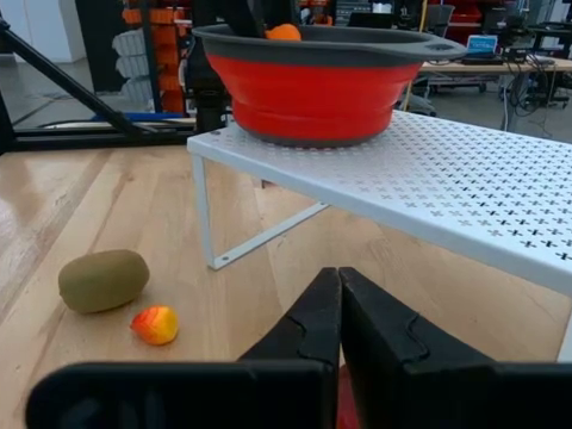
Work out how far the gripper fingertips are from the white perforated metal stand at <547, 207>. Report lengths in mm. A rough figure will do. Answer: Around 177 millimeters.
